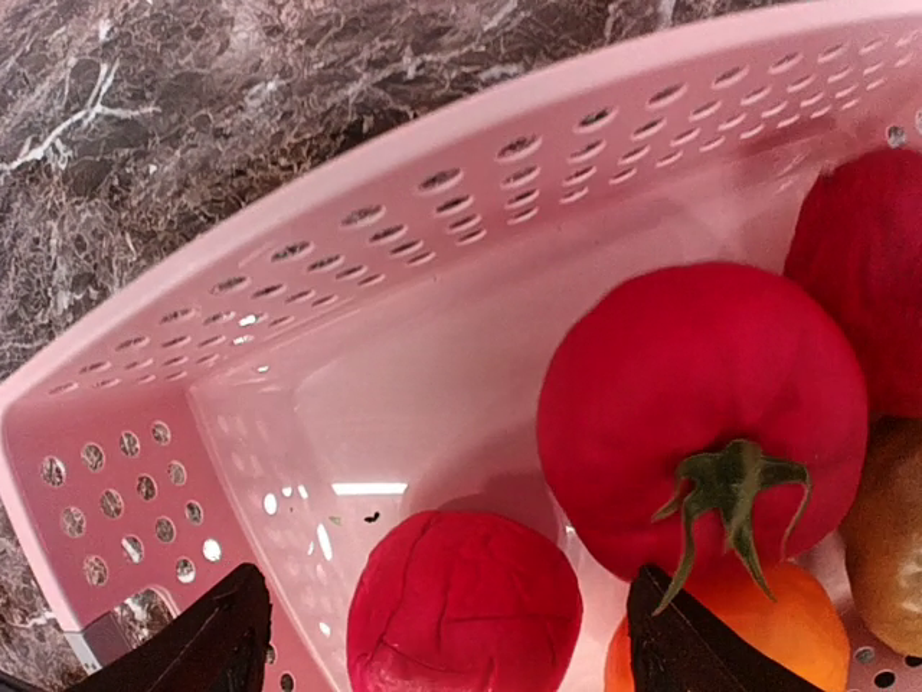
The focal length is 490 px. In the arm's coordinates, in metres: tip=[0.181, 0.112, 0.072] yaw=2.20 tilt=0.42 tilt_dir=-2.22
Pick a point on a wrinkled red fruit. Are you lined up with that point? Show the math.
Wrinkled red fruit: at (468, 604)
Going straight down, the gripper lands at: (455, 571)
Offset right in the image: about 0.003 m
Offset up in the image: about -0.006 m
Image right, in the arm's axes = (cos(yaw), sin(yaw)) = (cos(2.20), sin(2.20)) = (-0.589, 0.808)
Image up, in the arm's axes = (-sin(yaw), cos(yaw)) = (-0.808, -0.589)
Move = offset right * image right + offset up * image up = 0.003 * (-0.589, 0.808) + (-0.006) * (-0.808, -0.589) = (0.003, 0.006) m
New position = tip + move = (0.181, 0.112) + (0.003, 0.006) = (0.184, 0.118) m
Length of the move = sqrt(0.003^2 + 0.006^2) = 0.007 m
Lined up (within 0.02 m)? 0.007 < 0.02, so yes
